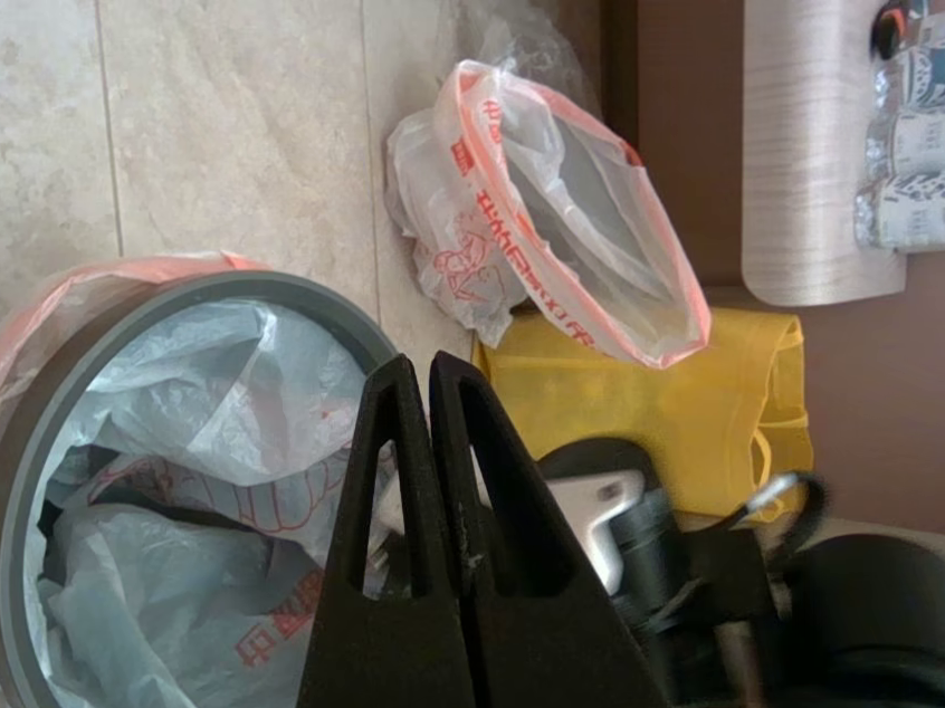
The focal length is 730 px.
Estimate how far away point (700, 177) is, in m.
1.047
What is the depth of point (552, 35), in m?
0.883
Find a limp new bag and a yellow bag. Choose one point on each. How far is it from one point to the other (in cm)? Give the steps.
Limp new bag: pixel (524, 202), depth: about 75.9 cm
Yellow bag: pixel (713, 411), depth: about 74.5 cm
Offset in the image plane: about 29.1 cm
Depth offset = 75.9 - 74.5 = 1.4 cm
Straight-line distance = sqrt(offset in the image plane^2 + depth offset^2) = sqrt(29.1^2 + 1.4^2) = 29.1 cm
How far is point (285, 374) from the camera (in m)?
0.373
